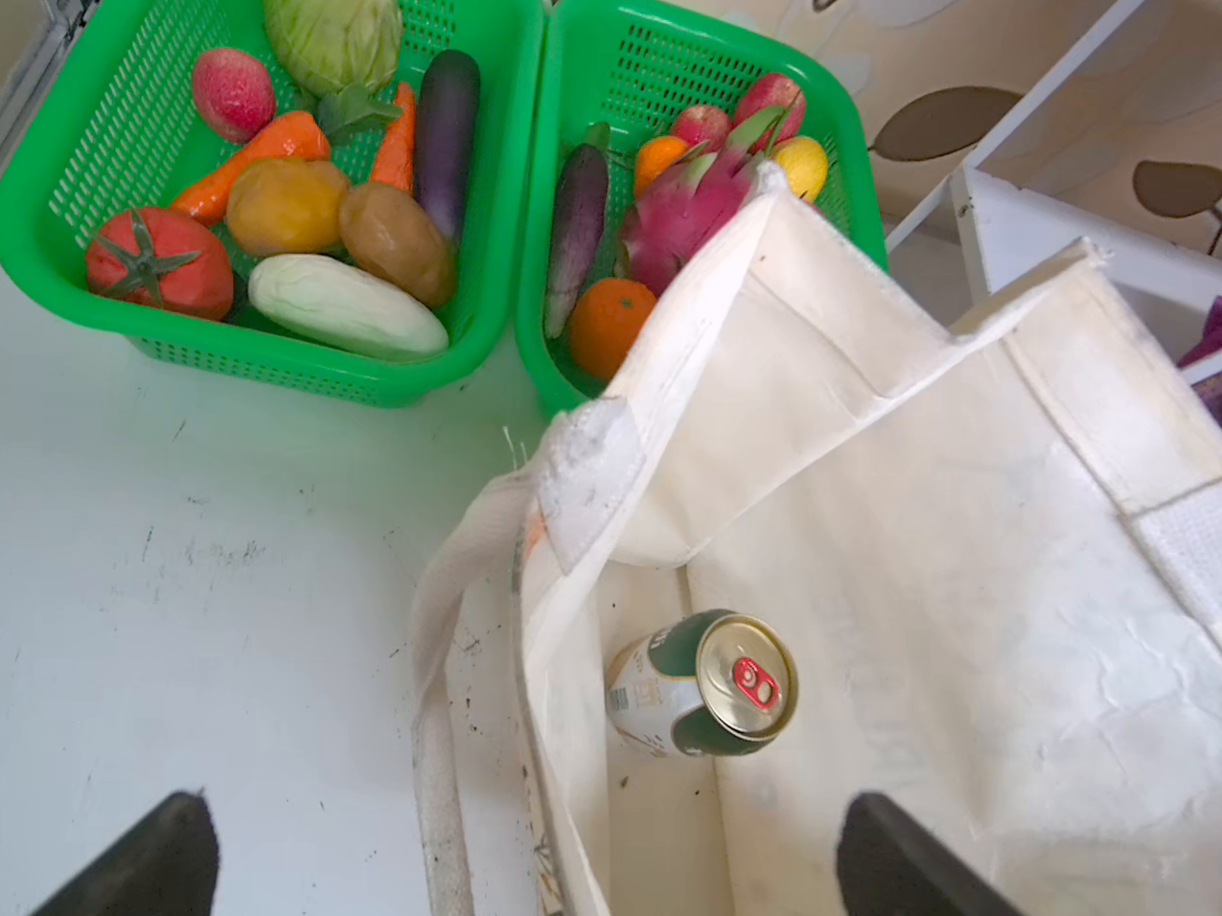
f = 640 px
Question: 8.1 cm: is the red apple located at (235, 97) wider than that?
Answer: Nope

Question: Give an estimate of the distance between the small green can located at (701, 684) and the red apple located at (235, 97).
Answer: ~45.8 cm

